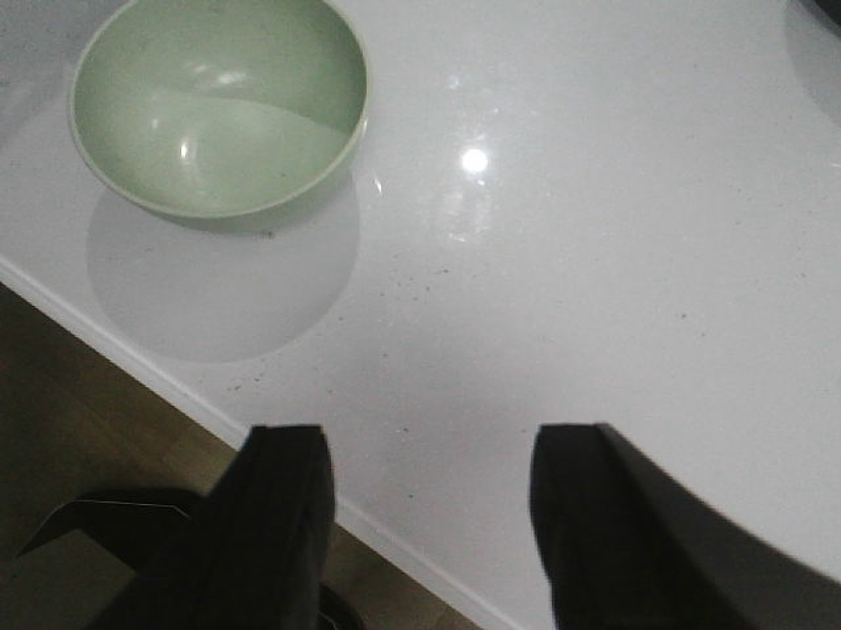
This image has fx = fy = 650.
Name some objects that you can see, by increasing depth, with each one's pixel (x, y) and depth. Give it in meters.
- black object: [250, 554], 0.081 m
- black object: [623, 545], 0.084 m
- light green bowl: [199, 113], 0.350 m

